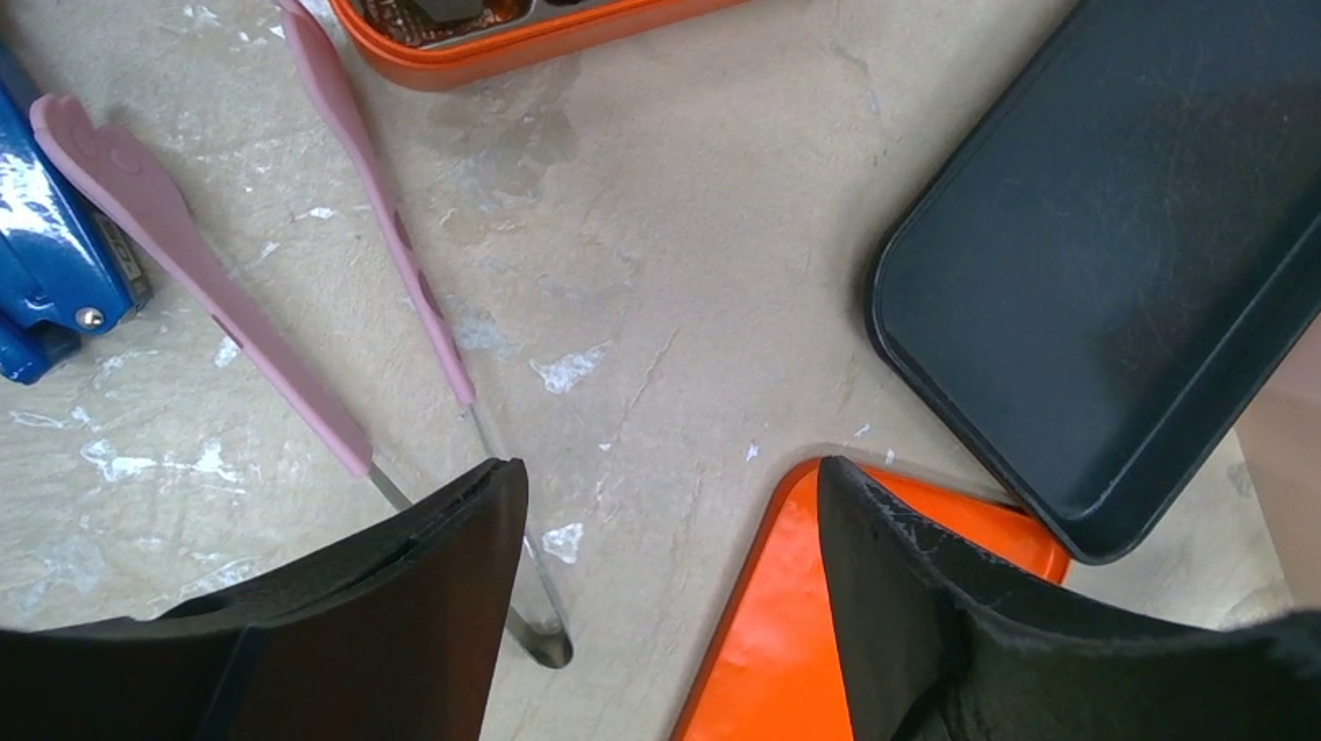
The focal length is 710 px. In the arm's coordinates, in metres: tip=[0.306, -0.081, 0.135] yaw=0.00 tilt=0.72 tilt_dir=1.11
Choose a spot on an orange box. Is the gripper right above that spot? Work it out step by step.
Orange box: at (427, 56)
Going straight down, the gripper lands at: (562, 359)
Offset right in the image: about -0.041 m
Offset up in the image: about 0.091 m
Image right, in the arm's axes = (cos(yaw), sin(yaw)) = (cos(0.00), sin(0.00)) = (1.000, 0.000)
Image up, in the arm's axes = (-sin(yaw), cos(yaw)) = (0.000, 1.000)
Move = offset right * image right + offset up * image up = -0.041 * (1.000, 0.000) + 0.091 * (0.000, 1.000) = (-0.041, 0.091) m
New position = tip + move = (0.306, -0.081) + (-0.041, 0.091) = (0.265, 0.010) m
Distance to move = sqrt((-0.041)^2 + 0.091^2) = 0.100 m
Lined up (within 0.02 m)? 0.100 >= 0.02, so no
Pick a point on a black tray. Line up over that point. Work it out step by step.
Black tray: at (1142, 225)
Going straight down, the gripper lands at: (562, 359)
Offset right in the image: about 0.291 m
Offset up in the image: about 0.050 m
Image right, in the arm's axes = (cos(yaw), sin(yaw)) = (cos(0.00), sin(0.00)) = (1.000, 0.000)
Image up, in the arm's axes = (-sin(yaw), cos(yaw)) = (0.000, 1.000)
Move = offset right * image right + offset up * image up = 0.291 * (1.000, 0.000) + 0.050 * (0.000, 1.000) = (0.291, 0.050) m
New position = tip + move = (0.306, -0.081) + (0.291, 0.050) = (0.597, -0.031) m
Distance to move = sqrt(0.291^2 + 0.050^2) = 0.295 m
Lined up before the move (within 0.02 m)? 0.295 >= 0.02, so no
